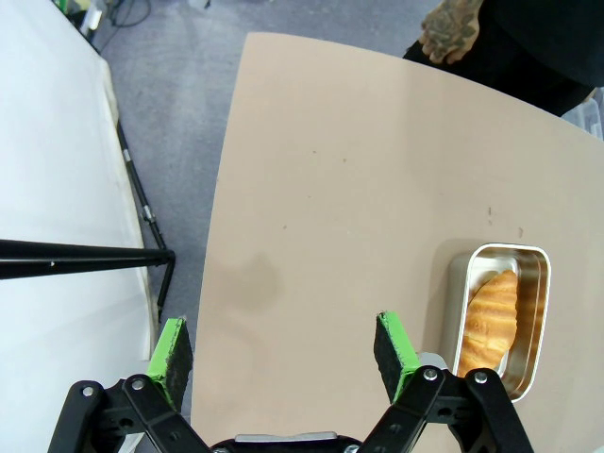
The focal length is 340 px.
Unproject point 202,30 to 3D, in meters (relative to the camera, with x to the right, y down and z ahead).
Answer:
(-0.402, -0.883, 1.271)

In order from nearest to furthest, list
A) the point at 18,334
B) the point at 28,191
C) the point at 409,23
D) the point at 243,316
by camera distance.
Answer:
the point at 243,316 → the point at 18,334 → the point at 28,191 → the point at 409,23

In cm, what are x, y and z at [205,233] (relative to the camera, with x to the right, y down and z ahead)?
(-32.9, -0.2, 122.8)

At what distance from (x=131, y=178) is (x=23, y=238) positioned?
2.174 feet

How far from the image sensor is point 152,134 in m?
1.234

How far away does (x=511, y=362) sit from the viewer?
1.139 ft

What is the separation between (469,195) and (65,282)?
852 mm

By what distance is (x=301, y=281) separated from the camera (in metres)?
0.349

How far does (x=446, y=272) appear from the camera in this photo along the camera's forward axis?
36.0 centimetres

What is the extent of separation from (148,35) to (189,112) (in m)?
0.472

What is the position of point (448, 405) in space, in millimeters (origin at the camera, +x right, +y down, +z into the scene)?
(47, 53, 89)

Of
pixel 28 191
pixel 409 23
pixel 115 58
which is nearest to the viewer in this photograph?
pixel 28 191

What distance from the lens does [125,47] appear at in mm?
1243

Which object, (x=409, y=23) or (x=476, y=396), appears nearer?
(x=476, y=396)

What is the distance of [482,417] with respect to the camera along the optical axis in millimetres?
77

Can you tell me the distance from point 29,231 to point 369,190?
2.327 ft

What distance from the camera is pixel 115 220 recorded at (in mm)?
1059

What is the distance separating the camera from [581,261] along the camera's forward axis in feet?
1.227

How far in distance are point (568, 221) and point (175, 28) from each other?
5.099ft

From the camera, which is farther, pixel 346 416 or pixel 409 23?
pixel 409 23

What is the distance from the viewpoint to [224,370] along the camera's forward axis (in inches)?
13.43

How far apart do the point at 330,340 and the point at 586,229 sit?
413mm
